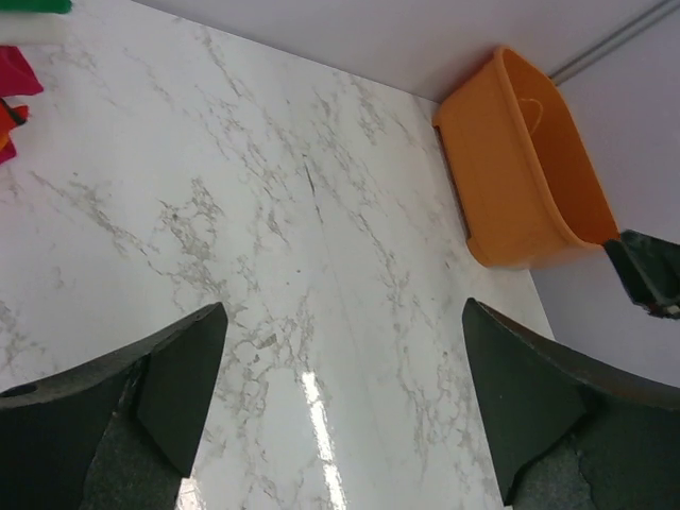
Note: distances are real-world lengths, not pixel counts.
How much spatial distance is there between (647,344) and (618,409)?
883mm

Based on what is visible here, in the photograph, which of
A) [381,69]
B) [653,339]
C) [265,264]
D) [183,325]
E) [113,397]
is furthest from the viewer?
[653,339]

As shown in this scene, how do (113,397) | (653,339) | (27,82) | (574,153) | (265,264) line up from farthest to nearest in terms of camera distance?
(574,153), (653,339), (265,264), (27,82), (113,397)

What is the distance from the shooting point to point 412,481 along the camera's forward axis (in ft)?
1.570

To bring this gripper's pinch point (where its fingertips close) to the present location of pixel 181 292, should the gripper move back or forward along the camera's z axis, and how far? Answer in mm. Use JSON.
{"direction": "forward", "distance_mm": 237}

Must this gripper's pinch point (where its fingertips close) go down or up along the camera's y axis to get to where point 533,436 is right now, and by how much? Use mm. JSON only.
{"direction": "down", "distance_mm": 21}

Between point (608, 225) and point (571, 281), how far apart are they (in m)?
0.134

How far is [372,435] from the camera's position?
466 millimetres

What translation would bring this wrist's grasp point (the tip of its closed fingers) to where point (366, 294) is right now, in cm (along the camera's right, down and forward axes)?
(2.7, 3.0, 38.6)

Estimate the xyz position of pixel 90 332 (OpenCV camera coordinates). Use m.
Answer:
(-0.204, 0.060, 0.329)

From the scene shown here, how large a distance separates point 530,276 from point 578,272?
0.097 meters

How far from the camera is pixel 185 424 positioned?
10.9cm

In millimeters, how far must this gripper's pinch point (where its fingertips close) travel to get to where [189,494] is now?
283

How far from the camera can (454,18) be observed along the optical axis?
0.632 m

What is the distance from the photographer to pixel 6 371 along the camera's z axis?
0.951ft

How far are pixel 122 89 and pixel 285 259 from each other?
0.242 meters

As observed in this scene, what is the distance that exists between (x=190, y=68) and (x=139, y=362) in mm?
485

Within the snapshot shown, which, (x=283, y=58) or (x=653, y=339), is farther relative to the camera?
(x=653, y=339)

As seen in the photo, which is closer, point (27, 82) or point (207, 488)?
point (27, 82)

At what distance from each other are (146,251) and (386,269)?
1.017ft

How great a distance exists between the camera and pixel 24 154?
0.344 m

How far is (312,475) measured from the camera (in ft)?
1.329

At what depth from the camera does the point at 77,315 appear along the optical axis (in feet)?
1.075

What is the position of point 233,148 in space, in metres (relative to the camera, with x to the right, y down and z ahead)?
(-0.131, -0.126, 0.483)

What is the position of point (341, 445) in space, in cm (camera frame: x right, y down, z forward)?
(-0.5, 19.9, 43.7)

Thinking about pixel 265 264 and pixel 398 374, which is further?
pixel 398 374

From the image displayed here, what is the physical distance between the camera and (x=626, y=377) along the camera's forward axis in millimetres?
79
